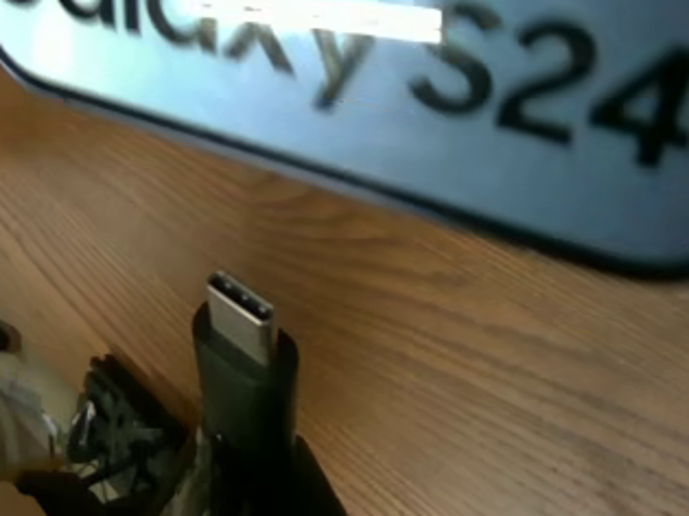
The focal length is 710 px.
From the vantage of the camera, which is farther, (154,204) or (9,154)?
(9,154)

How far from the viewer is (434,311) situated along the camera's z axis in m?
0.398

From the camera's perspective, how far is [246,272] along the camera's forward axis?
0.475 meters

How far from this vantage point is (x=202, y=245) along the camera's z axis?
497mm

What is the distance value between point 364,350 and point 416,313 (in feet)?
0.138

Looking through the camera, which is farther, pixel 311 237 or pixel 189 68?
pixel 311 237

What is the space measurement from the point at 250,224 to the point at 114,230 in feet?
0.477

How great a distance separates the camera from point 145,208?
1.740 feet

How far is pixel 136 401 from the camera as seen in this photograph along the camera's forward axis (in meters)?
0.520

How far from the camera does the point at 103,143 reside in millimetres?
558

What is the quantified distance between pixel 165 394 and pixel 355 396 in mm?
171

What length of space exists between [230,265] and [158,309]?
83mm

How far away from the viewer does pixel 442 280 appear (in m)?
0.394

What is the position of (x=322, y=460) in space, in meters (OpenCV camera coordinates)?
(-0.015, 0.123, 0.445)

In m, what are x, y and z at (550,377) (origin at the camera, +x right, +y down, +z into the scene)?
(0.099, 0.058, 0.365)

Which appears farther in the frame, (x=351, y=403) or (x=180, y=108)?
(x=351, y=403)

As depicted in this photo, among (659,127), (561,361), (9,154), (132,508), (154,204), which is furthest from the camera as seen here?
(9,154)

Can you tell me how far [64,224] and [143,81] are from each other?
577 mm

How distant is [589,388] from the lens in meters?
0.354

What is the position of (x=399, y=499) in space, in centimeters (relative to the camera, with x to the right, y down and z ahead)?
(2.9, 13.6, 41.6)

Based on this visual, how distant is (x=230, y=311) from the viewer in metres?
0.084

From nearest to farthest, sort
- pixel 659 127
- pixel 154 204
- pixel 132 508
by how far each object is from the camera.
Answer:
pixel 659 127 → pixel 132 508 → pixel 154 204

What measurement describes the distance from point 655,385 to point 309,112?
32.2 centimetres
